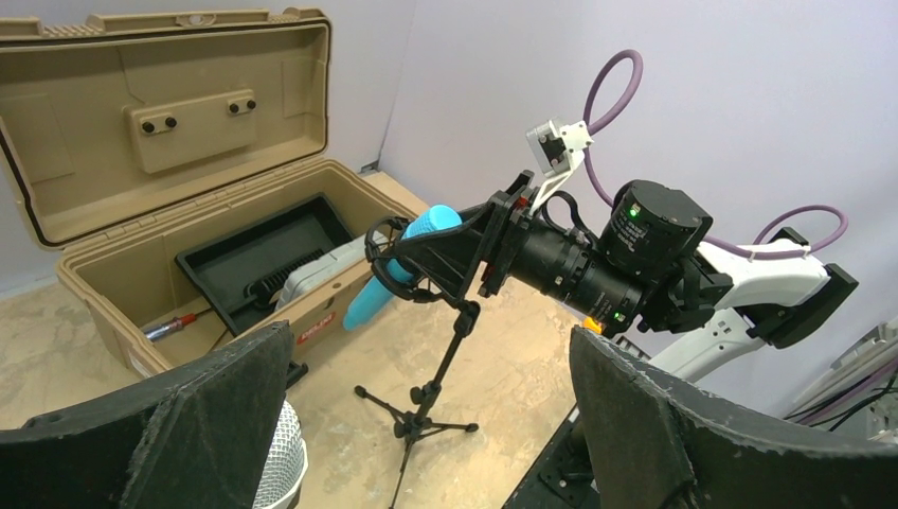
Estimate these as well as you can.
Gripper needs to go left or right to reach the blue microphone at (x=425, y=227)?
left
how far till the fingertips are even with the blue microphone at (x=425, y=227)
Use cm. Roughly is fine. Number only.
21
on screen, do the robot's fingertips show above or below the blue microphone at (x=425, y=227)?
below
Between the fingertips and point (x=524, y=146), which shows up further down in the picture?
the fingertips
